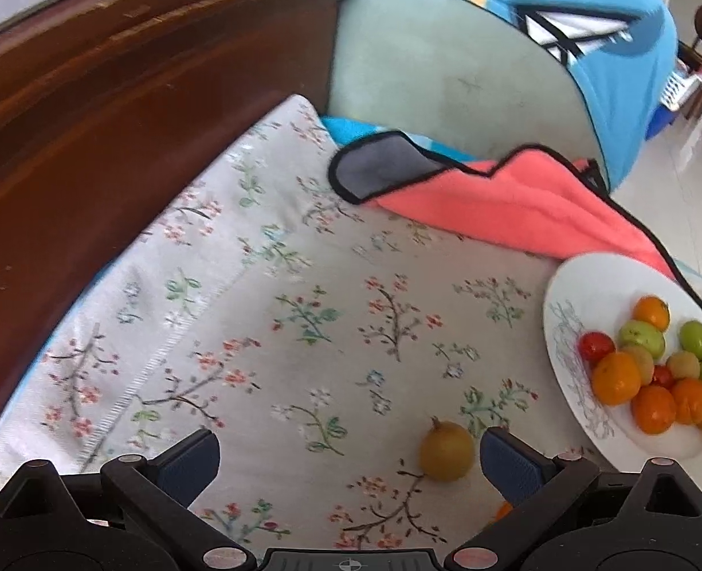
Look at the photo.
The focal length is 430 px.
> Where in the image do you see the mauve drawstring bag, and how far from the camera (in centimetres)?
Not in the image.
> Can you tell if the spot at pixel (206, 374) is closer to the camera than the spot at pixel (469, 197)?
Yes.
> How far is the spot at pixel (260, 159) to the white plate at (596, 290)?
26.7 cm.
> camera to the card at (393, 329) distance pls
No card visible.
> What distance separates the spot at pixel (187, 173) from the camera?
26.3 cm.
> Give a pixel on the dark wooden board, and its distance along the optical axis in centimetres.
(92, 124), 17.3 cm
